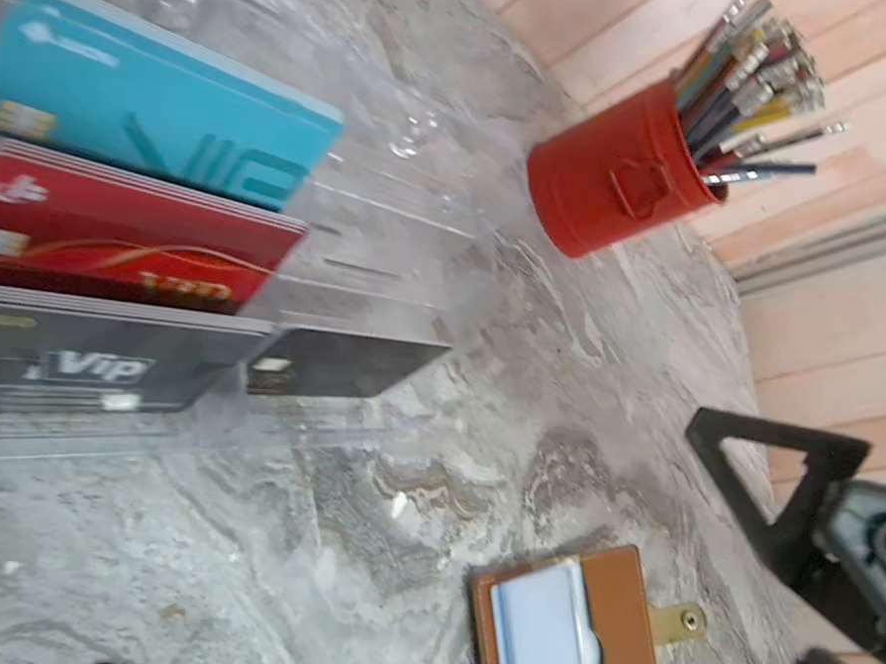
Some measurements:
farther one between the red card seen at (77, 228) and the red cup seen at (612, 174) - The red cup
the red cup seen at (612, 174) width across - 113 millimeters
